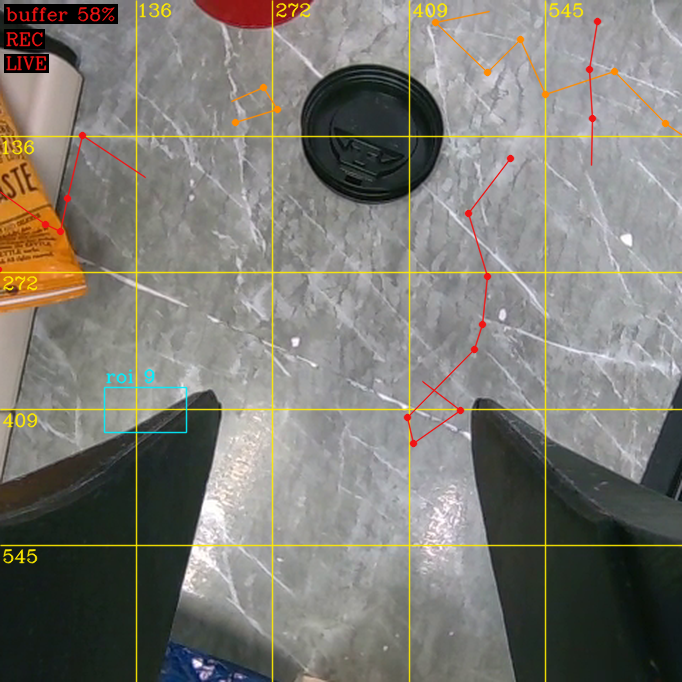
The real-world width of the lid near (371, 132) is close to 9.2 centimetres.
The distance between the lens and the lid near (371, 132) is 37.0 centimetres.
